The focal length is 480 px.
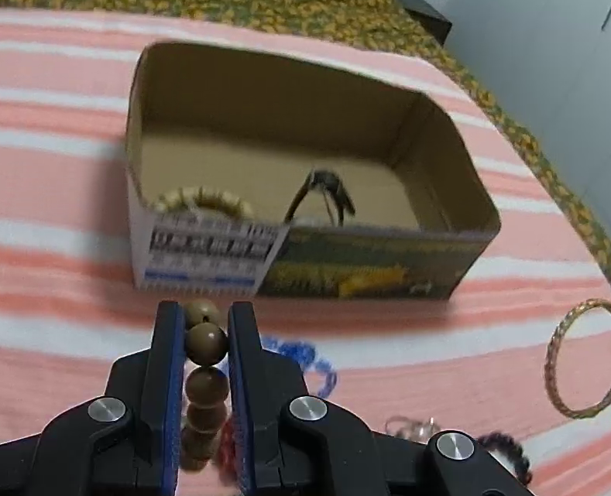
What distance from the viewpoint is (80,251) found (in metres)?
0.31

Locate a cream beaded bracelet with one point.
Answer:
(206, 203)

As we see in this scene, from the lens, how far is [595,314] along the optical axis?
1.610ft

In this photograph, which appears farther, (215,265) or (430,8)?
(430,8)

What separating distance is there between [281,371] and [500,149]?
27.14 inches

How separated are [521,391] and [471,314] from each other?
8.6 centimetres

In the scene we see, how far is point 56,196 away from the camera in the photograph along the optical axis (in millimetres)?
335

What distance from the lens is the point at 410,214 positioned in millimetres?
474

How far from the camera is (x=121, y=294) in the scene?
0.30 metres

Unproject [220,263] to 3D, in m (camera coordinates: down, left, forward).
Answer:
(0.010, 0.055, 0.306)

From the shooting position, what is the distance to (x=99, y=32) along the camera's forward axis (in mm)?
530

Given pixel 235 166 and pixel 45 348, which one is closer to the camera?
pixel 45 348

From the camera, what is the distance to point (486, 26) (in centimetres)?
240.3

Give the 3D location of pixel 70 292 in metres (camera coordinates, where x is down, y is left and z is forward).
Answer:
(0.033, 0.153, 0.289)

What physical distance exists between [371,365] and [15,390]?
0.24m

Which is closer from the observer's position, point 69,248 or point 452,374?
point 69,248

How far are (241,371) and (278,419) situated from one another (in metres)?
0.02

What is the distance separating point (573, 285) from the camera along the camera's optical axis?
20.06 inches
